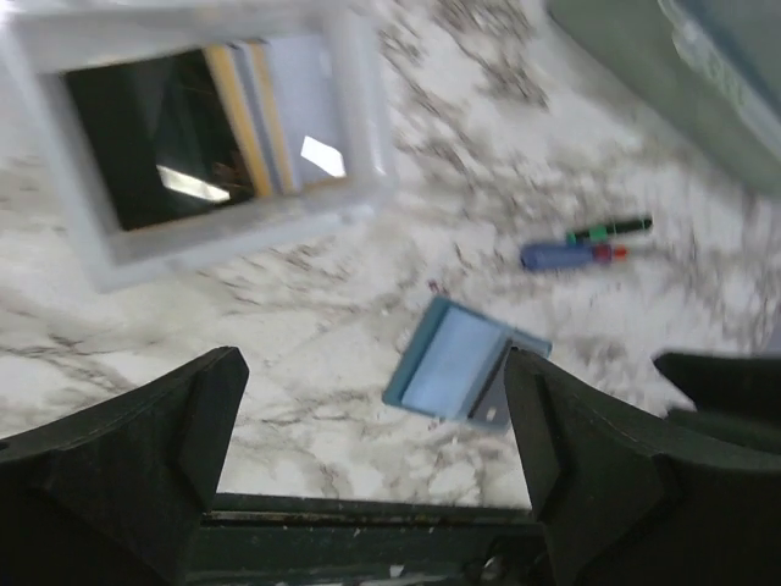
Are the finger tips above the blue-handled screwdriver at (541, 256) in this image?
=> No.
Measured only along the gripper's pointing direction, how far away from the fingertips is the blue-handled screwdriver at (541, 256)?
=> To be level with the blue-handled screwdriver at (541, 256), the gripper must still advance 21.2 centimeters.
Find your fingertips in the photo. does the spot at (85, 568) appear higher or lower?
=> In the photo, the spot at (85, 568) appears lower than the fingertips.
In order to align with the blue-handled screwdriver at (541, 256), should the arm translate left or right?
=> Relative to the gripper, the blue-handled screwdriver at (541, 256) is on the right.
